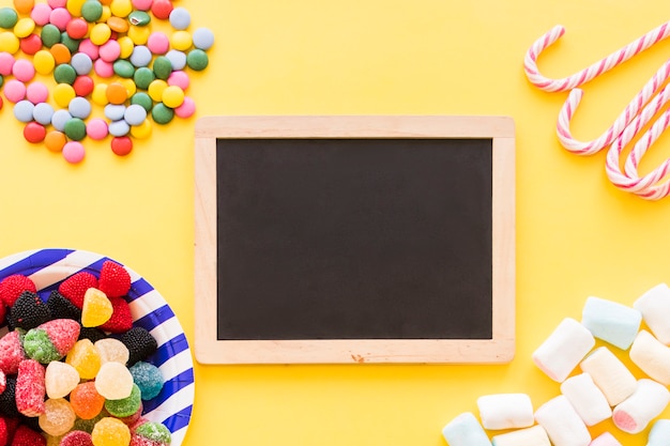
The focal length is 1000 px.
1. What is the direct line distance between the wooden frame of chalkboard at (272,241) and the blue marshmallow at (611,321)? Measure in centimetres.
~23.5 centimetres
2. What distance is the white marshmallow at (563,349) from the camera at? Measure in centimetres.
~67.4 centimetres
3. Find the distance between the blue marshmallow at (611,321) and the camera. Measure in centimetres.
~67.5 centimetres
